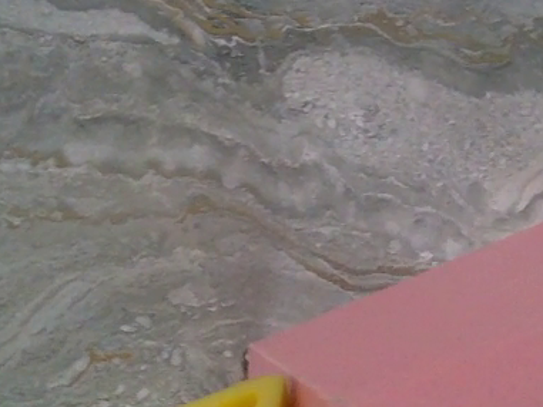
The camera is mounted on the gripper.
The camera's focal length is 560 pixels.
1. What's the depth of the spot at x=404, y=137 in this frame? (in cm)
About 24.3cm
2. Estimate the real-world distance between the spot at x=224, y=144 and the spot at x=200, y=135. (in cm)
About 1.0cm
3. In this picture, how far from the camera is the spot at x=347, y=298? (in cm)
About 22.2cm
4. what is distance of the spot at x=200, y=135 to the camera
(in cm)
About 21.5cm
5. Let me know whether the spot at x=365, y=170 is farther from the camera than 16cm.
Yes
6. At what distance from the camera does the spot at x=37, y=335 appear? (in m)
About 0.186m
